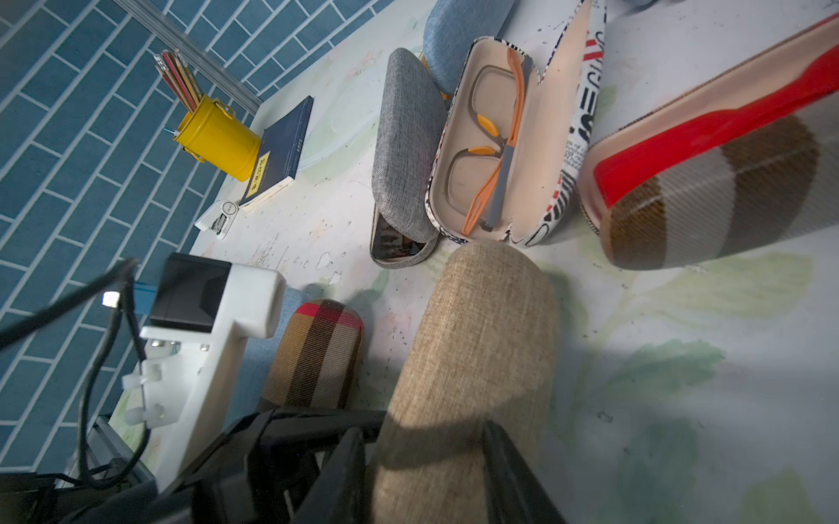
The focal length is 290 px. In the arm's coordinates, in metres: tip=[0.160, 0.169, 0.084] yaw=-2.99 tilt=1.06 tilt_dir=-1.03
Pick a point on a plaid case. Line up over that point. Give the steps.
Plaid case: at (310, 375)
Spot straight below the gripper: (424, 439)
Gap right in the picture: about -0.124 m
Gap up in the picture: about 0.034 m
Picture right, in the arm's axes = (cos(yaw), sin(yaw)) = (cos(-2.99), sin(-2.99)) = (-0.989, -0.151)
Picture up, in the arm's axes = (-sin(yaw), cos(yaw)) = (0.151, -0.989)
Move = gap right * picture right + gap up * picture up = -0.124 * (-0.989, -0.151) + 0.034 * (0.151, -0.989) = (0.128, -0.015) m
Target = tip + move = (0.160, 0.169) + (0.128, -0.015) = (0.288, 0.154) m
Length of the move = sqrt(0.128^2 + (-0.015)^2) = 0.129 m
Lined up to begin with (within 0.02 m)? 0.129 >= 0.02, so no
